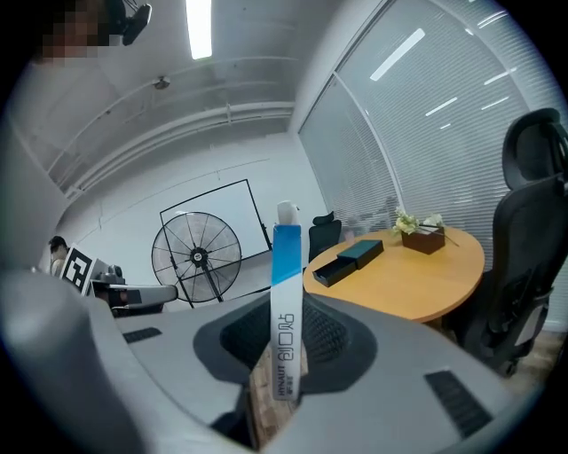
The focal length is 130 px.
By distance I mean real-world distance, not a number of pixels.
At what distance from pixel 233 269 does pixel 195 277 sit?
36.7 cm

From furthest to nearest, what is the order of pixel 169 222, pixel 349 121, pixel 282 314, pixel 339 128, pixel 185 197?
pixel 185 197 > pixel 339 128 > pixel 349 121 > pixel 169 222 > pixel 282 314

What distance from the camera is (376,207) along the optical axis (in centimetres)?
114.6

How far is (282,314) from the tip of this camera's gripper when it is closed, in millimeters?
21

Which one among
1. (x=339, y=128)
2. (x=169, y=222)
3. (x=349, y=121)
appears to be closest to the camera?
(x=169, y=222)

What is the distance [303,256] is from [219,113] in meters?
2.282

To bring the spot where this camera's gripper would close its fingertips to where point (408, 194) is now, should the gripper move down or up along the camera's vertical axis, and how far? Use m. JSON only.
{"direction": "up", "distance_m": 0.299}

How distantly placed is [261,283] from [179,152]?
8.002 feet

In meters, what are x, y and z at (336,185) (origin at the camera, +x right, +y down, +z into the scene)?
(0.622, -0.510, 1.576)

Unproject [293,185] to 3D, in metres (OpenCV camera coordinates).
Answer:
(0.099, -0.625, 1.995)

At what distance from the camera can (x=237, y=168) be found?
1.856m

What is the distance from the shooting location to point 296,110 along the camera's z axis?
1.637 metres

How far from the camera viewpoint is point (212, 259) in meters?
1.101

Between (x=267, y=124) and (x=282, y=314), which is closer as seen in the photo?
(x=282, y=314)

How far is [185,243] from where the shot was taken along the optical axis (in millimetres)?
1006

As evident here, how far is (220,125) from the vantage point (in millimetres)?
1493

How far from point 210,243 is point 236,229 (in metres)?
0.398

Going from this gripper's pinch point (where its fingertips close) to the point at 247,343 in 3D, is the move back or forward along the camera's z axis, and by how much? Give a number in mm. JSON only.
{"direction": "back", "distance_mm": 39}

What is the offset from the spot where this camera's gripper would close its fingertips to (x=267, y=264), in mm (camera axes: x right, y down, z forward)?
(-264, 484, 1727)

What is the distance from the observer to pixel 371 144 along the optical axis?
3.134 ft

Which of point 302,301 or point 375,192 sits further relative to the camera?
point 375,192

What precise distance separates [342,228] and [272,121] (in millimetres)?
2160

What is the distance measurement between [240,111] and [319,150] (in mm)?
1215

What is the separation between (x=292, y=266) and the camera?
9.9cm

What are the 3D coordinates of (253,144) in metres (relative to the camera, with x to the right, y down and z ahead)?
(-0.539, -1.317, 1.930)

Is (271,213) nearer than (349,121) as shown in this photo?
No

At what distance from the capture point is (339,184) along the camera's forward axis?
4.996ft
